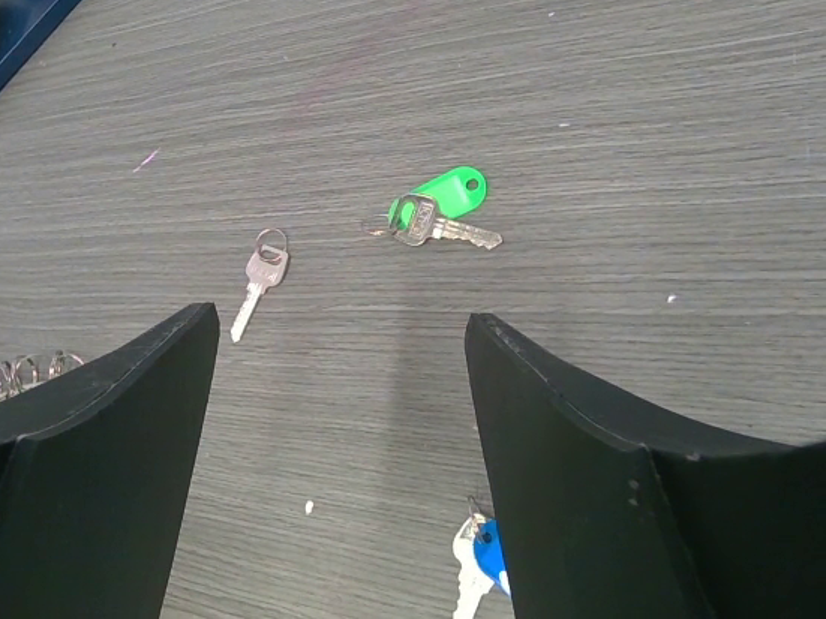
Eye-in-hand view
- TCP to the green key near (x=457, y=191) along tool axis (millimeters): 117
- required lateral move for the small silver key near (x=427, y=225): right
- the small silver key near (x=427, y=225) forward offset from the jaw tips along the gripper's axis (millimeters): 104
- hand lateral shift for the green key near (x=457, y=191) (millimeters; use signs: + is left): -53
